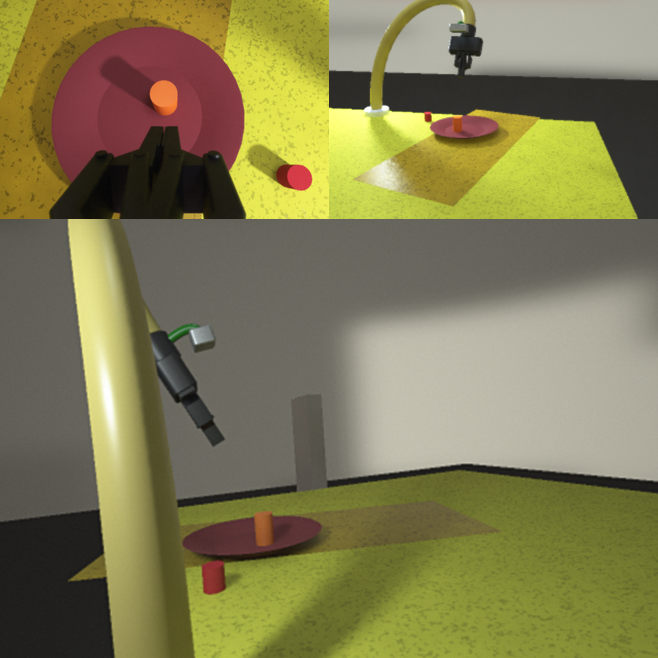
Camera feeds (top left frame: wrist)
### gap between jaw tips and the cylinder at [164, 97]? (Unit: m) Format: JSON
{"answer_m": 0.129}

